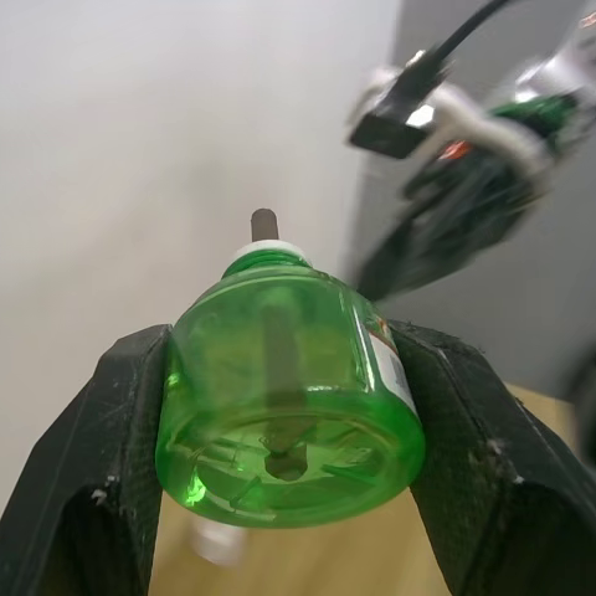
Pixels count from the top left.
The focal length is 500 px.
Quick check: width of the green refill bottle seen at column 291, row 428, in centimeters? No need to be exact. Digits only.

5

